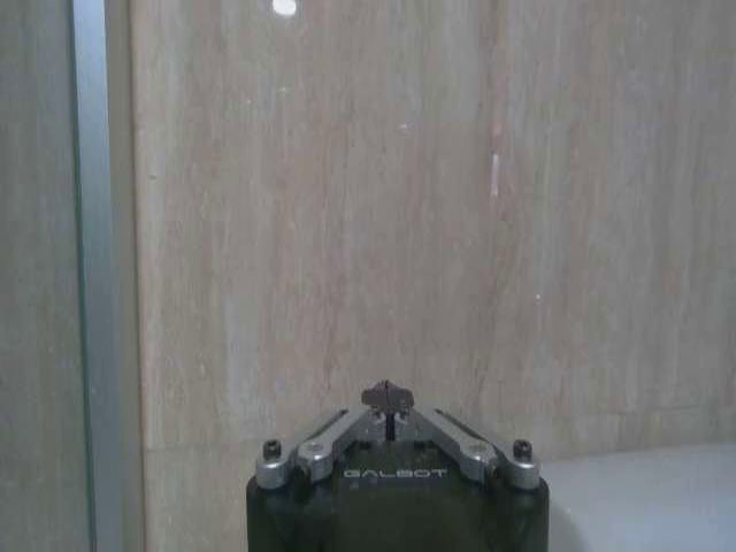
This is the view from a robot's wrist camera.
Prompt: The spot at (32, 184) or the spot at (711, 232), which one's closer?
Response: The spot at (32, 184).

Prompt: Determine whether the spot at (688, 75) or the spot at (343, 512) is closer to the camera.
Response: The spot at (343, 512).

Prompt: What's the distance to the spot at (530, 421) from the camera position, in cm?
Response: 45.5 centimeters.

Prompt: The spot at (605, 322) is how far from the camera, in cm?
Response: 47.0 centimeters.

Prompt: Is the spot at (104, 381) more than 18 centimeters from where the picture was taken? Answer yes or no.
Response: Yes.

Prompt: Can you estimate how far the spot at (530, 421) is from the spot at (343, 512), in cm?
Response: 40.8 centimeters.

